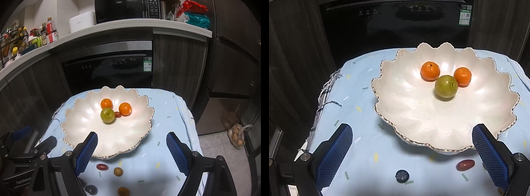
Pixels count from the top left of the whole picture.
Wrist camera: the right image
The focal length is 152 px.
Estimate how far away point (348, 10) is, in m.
0.484
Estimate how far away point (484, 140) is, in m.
0.086
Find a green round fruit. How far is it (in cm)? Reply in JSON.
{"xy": [446, 86], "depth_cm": 29.5}
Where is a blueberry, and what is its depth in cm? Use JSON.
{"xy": [402, 176], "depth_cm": 20.0}
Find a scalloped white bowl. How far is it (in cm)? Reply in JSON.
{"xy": [414, 117], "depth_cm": 28.7}
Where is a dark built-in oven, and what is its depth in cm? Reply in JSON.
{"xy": [396, 25], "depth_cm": 54.3}
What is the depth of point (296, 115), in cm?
39.4
